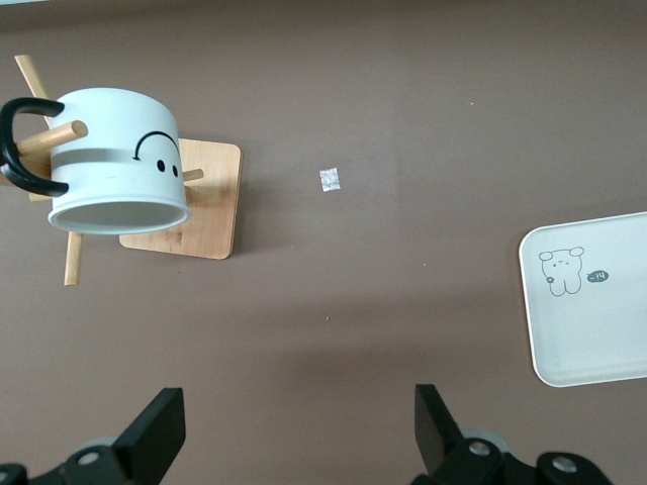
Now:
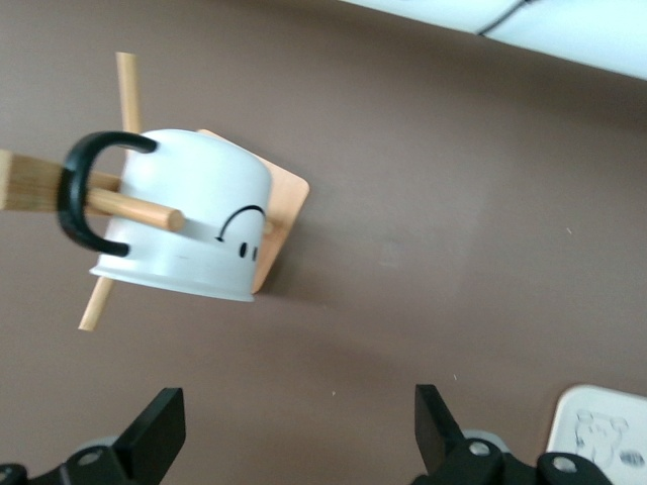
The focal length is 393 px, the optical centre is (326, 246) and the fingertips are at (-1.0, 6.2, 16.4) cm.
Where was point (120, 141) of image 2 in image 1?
[29, 105]
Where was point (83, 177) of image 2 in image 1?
[7, 132]
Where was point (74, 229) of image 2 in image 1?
[16, 174]
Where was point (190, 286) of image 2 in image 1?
[125, 196]
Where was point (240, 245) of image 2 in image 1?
[156, 162]
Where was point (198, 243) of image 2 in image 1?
[119, 164]
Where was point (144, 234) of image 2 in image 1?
[75, 171]
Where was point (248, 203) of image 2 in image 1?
[151, 129]
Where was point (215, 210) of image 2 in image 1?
[125, 138]
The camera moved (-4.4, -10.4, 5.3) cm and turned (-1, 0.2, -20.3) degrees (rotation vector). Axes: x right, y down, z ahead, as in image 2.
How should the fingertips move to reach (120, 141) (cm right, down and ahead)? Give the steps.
Same point in image 1: (29, 105)
Lens distortion: small
Corrected for the turn = (29, 105) rotated by (1, -0.2, 20.3) degrees = (94, 1)
Parallax in y = 1 - 141 = -140 px
Pixels from centre = 1 - 246 = -245 px
Depth = (focal length * move down - pixels from centre * move ahead) / parallax = (393 * (-10.4) - (-245) * 5.3) / (-140) = (-4087.2 - (-1298.5)) / (-140) = -2788.7 / (-140) = 19.9 cm
Right of the camera = (x - centre x) * depth / focal length = (120 - 326) * 19.9 / 393 = -10.4 cm
Down from the camera = (y - centre y) * depth / focal length = (141 - 246) * 19.9 / 393 = -5.3 cm
Offset = (right, down, depth) - fingertips = (-10.4, -5.3, 19.9) - (-1.0, 6.2, 16.4) = (-9.4, -11.5, 3.5) cm
Between the fingers? no
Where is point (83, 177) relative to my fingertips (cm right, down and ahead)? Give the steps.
Same point in image 1: (7, 132)
Lens distortion: small
Corrected for the turn = (7, 132) rotated by (1, -0.2, 20.3) degrees = (64, 19)
Parallax in y = 19 - 177 = -158 px
Pixels from centre = 19 - 246 = -227 px
Depth = (focal length * move down - pixels from centre * move ahead) / parallax = (393 * (-10.4) - (-227) * 5.3) / (-158) = (-4087.2 - (-1203.1)) / (-158) = -2884.1 / (-158) = 18.3 cm
Right of the camera ~ -11.5 cm
Down from the camera ~ -3.3 cm
Offset = (right, down, depth) - fingertips = (-11.5, -3.3, 18.3) - (-1.0, 6.2, 16.4) = (-10.5, -9.5, 1.9) cm
Between the fingers? no
